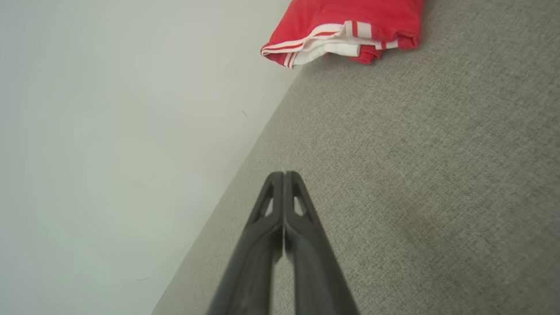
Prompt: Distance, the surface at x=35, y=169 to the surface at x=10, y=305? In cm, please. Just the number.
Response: 41.9

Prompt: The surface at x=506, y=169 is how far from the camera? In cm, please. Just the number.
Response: 13.4

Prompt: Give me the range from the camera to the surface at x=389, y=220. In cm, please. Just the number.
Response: 18.1

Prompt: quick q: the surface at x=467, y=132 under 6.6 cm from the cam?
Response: no

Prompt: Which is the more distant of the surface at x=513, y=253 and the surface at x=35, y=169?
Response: surface at x=35, y=169

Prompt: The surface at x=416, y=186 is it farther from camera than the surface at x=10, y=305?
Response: no

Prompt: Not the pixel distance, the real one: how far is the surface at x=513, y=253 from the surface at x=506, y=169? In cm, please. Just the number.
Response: 4.1

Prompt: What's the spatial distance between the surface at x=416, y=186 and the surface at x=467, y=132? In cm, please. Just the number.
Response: 4.4

